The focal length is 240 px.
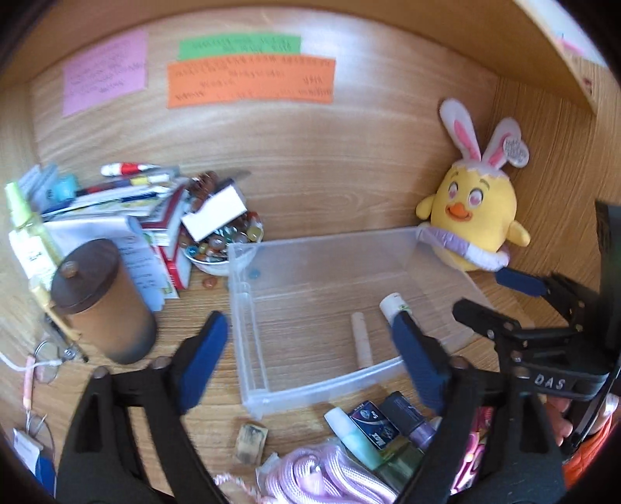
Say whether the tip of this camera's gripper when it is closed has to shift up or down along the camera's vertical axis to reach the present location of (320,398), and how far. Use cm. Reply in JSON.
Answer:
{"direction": "down", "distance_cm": 9.7}

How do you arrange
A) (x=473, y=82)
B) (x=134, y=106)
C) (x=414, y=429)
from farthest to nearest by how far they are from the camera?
(x=473, y=82) > (x=134, y=106) > (x=414, y=429)

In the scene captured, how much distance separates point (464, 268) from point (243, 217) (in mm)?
337

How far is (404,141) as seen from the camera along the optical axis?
1.060 ft

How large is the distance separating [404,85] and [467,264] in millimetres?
279

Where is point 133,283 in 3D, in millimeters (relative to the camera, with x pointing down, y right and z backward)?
(33, -179, -191)

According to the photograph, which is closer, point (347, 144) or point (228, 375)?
point (228, 375)

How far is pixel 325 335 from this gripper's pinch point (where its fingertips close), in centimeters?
13.7

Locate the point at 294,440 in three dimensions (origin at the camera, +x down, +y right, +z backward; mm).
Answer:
(168, -15, -162)

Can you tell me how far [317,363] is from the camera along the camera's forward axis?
226mm

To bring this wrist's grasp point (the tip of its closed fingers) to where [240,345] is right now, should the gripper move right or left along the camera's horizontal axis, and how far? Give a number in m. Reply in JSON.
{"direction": "left", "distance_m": 0.050}

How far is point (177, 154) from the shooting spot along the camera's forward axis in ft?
0.850

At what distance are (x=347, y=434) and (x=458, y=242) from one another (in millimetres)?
275

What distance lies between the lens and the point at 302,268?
285mm

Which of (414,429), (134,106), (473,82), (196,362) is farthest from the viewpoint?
(473,82)

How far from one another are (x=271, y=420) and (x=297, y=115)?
0.342 metres

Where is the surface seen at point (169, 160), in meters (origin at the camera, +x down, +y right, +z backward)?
(-0.120, -0.187, -0.260)

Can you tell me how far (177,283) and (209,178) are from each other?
131 millimetres

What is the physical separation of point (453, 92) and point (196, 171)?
1.360 feet

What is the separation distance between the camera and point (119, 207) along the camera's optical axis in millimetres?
165

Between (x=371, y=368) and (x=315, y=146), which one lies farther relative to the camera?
(x=315, y=146)

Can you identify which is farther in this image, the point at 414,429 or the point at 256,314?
the point at 256,314

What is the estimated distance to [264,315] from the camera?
0.870 ft

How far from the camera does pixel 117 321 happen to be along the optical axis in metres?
0.155

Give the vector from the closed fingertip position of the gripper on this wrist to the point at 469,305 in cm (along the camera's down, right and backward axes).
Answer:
(0.2, 10.7, -0.2)

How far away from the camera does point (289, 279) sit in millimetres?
293

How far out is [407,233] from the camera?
0.301 metres
